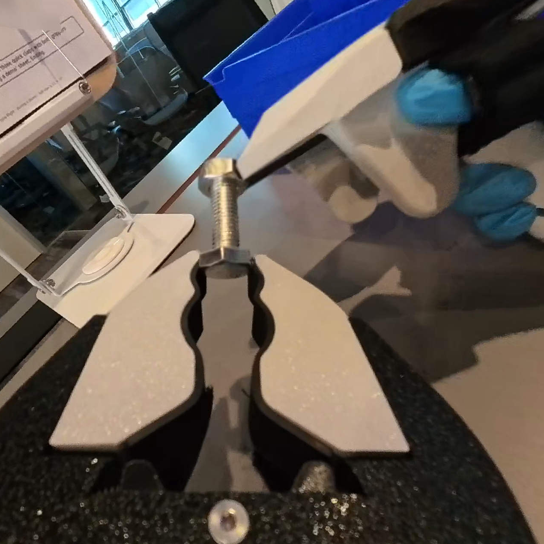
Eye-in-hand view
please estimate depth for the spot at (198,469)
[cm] About 16.8cm.
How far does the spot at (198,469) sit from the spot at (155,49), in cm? I'd say 412.1cm.
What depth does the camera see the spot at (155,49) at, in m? Somewhere near 3.377m.
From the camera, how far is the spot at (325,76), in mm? 110mm.
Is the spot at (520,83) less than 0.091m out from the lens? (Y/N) N
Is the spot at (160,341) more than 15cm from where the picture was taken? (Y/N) N
